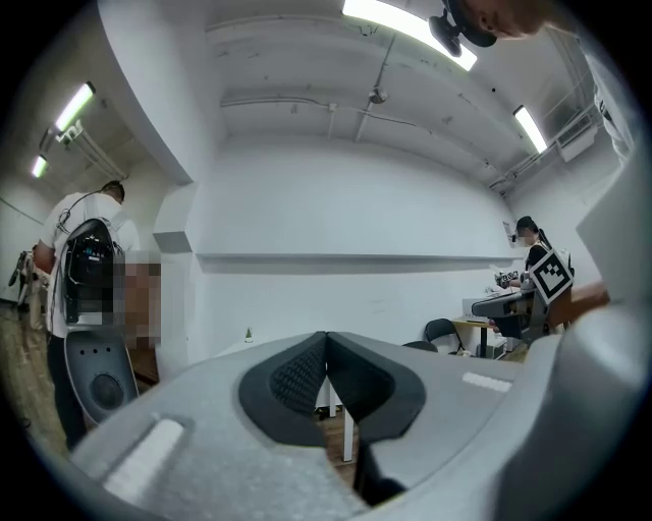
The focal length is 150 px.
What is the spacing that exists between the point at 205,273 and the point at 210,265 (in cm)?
9.5

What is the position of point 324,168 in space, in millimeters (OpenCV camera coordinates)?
(-8, -1016, 1590)

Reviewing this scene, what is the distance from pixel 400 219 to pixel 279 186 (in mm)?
1330

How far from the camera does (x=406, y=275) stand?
1.572 meters

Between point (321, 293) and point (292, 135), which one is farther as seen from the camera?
point (292, 135)

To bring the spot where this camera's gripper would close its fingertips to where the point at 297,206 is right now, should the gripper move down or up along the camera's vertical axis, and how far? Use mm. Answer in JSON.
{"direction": "up", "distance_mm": 552}

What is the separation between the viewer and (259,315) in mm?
1268

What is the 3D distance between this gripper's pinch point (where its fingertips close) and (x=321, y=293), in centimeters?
131.8

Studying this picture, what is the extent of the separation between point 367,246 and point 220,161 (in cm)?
195.4

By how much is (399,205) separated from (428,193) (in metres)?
0.620

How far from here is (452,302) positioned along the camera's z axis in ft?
5.172

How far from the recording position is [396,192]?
1655mm

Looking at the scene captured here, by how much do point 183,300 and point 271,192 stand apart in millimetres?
1281

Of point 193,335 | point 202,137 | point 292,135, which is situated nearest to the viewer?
point 193,335

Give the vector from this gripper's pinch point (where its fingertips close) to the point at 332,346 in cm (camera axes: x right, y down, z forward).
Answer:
(-0.3, 0.6, -1.5)

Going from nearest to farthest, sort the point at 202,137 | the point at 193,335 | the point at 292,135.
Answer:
the point at 193,335
the point at 202,137
the point at 292,135

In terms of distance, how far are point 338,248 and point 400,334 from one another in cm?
109.4

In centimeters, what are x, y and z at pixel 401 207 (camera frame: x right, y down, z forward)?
(87.9, -58.7, 160.7)

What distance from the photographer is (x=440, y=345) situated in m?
1.397

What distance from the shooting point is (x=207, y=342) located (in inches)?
44.23

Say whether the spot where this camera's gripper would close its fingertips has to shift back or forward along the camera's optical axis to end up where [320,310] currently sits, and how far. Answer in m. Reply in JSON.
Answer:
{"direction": "forward", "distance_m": 1.246}

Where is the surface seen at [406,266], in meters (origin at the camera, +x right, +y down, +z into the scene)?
(0.916, 0.090, 1.600)

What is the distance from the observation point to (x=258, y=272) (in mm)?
1367

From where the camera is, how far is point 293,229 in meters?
1.345

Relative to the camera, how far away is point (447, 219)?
1704 millimetres

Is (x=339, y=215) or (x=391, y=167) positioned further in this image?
(x=391, y=167)
